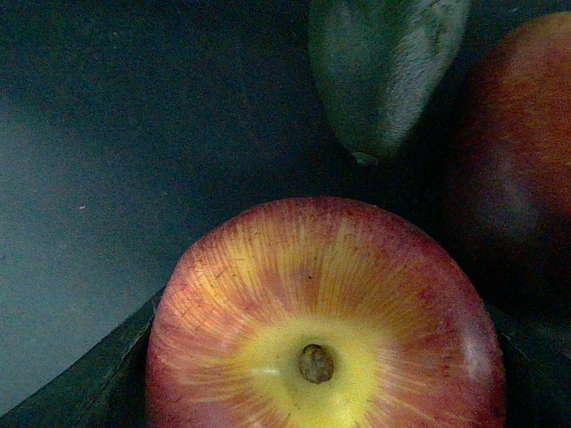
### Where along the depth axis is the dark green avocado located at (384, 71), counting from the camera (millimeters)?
It's roughly 97 mm from the lens.

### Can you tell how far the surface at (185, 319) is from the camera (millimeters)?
67 mm, roughly.

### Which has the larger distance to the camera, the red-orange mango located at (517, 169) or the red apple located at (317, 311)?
The farther one is the red-orange mango.

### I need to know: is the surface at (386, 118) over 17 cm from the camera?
No.

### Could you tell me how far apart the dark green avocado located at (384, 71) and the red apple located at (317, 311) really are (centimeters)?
Around 6.9 cm.

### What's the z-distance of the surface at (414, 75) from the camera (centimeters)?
Estimated at 9.8 cm.

